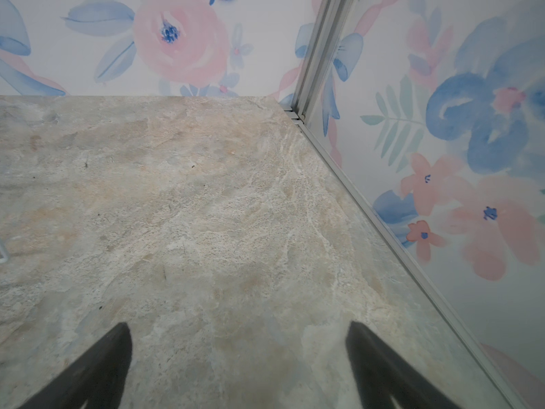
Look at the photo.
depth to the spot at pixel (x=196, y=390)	0.15 m
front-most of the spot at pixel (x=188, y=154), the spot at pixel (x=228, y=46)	the spot at pixel (x=188, y=154)
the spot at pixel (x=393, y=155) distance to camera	0.35 m
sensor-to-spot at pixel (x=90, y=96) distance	0.32 m
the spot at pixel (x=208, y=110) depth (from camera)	0.37 m
